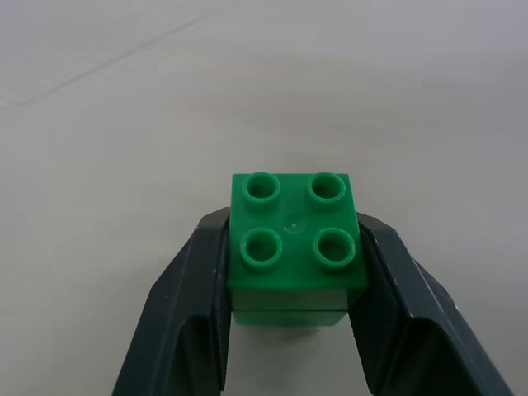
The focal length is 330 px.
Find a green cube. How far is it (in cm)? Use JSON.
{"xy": [294, 245], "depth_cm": 7.5}
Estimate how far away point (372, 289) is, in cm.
6.9
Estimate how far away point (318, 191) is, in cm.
8.5
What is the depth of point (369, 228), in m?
0.077
